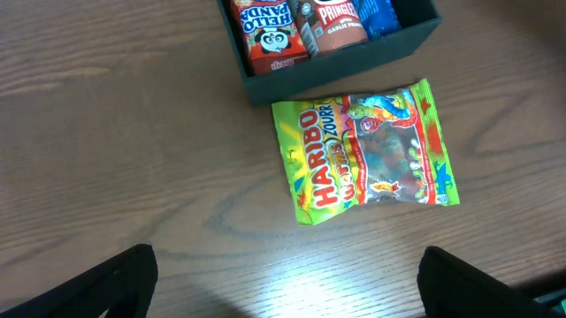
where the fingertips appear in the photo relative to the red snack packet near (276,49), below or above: below
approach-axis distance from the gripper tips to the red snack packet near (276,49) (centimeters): 25
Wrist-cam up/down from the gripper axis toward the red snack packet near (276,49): up
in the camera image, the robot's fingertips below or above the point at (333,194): below
